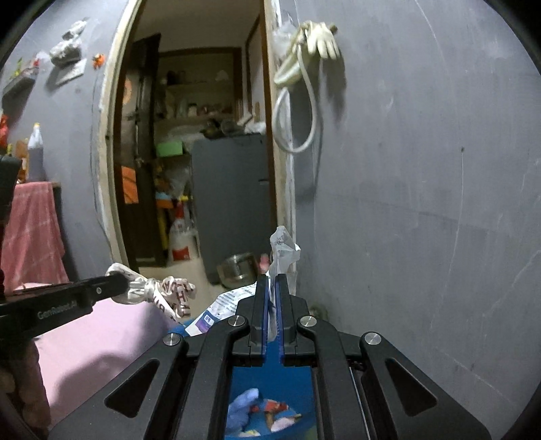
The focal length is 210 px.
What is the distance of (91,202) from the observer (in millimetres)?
576

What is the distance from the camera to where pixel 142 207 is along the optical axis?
1350 mm

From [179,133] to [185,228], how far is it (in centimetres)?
90.8

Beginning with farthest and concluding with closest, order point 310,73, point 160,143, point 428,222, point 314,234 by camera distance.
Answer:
point 160,143 → point 314,234 → point 310,73 → point 428,222

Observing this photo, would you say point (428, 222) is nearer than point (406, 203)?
Yes

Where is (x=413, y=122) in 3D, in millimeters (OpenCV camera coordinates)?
(327, -232, 342)

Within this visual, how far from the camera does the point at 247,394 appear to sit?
0.35 meters

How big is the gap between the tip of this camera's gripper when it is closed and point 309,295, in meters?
0.90

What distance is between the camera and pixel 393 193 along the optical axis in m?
0.45

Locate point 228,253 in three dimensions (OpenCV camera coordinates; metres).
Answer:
(-0.231, 0.161, 1.191)

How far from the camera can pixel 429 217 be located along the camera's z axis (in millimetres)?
353

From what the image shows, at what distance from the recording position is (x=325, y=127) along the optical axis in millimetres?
685

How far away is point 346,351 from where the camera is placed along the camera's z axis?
62 millimetres

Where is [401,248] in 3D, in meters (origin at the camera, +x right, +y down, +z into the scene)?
(0.333, 0.058, 0.444)

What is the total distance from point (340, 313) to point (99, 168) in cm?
109.0

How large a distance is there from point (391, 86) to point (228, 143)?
0.88 metres

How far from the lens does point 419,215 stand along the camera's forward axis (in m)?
0.38

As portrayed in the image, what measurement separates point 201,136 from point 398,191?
5.870 feet

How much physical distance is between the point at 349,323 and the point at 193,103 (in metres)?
2.17

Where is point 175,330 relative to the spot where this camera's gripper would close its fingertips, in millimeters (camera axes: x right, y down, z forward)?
(-157, 140, 164)

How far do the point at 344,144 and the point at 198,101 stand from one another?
1774 millimetres

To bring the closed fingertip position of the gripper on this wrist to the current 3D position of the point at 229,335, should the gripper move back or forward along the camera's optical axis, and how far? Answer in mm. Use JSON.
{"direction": "back", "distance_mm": 61}

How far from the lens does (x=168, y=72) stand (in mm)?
1525

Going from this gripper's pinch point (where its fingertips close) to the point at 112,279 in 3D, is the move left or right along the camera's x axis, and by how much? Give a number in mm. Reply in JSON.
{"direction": "left", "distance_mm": 126}

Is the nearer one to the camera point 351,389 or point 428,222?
point 351,389

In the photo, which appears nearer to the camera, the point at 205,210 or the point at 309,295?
the point at 309,295

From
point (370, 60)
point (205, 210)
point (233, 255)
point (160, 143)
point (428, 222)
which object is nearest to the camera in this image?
point (428, 222)
